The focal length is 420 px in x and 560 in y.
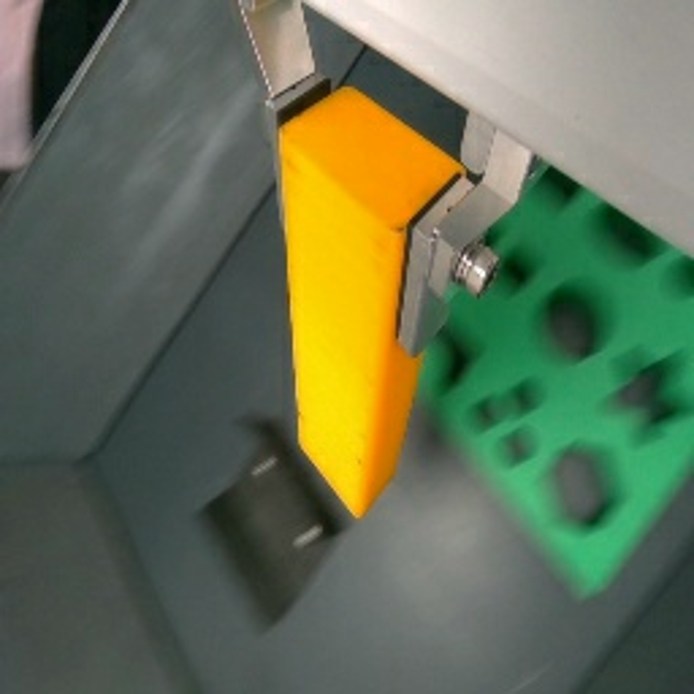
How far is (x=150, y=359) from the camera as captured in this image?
544mm

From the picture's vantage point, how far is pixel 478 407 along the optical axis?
375 mm

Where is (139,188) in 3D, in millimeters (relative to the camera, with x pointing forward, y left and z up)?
(496, 235, 140)

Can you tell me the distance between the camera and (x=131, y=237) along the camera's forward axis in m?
0.506

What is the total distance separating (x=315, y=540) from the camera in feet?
1.442

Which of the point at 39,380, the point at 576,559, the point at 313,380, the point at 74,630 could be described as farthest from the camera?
the point at 39,380

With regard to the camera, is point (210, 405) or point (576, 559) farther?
point (210, 405)

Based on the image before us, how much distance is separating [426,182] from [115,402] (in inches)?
21.23

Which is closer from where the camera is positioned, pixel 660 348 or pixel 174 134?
pixel 660 348

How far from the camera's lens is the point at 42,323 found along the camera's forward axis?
50.9 centimetres

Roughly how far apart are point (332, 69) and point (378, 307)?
0.456m

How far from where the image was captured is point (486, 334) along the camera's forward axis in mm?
374

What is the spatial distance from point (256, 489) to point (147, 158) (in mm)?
314

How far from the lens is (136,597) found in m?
0.494

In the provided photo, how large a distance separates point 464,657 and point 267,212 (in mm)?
424

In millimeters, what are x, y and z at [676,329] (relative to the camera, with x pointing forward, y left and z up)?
(328, -264, 10)

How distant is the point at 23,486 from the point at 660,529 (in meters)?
0.690

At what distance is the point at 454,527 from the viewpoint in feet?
1.327

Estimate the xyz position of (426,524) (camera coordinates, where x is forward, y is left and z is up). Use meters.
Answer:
(0.413, -0.086, -0.131)

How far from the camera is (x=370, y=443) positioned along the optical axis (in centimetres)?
18.4

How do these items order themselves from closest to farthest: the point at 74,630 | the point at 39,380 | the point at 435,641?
the point at 435,641, the point at 74,630, the point at 39,380

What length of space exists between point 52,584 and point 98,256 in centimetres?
29.0
